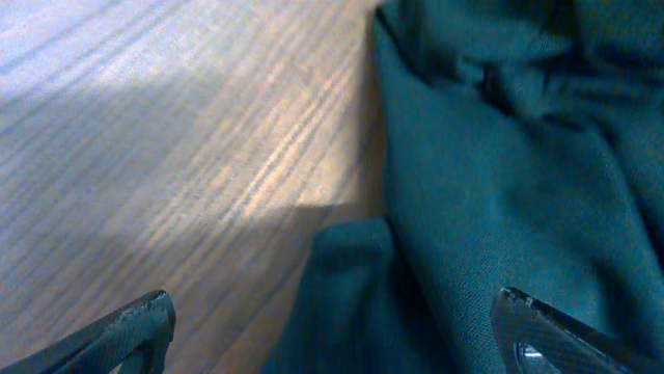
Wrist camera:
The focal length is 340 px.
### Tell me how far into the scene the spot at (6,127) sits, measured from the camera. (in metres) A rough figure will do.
roughly 0.16 metres

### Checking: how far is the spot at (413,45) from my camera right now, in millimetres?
roughly 180 millimetres

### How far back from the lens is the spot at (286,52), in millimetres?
roughly 203 millimetres

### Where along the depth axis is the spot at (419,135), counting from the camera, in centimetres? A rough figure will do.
roughly 15 centimetres

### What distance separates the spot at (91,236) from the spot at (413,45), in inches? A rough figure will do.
roughly 7 inches

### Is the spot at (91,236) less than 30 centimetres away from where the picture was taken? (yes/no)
yes

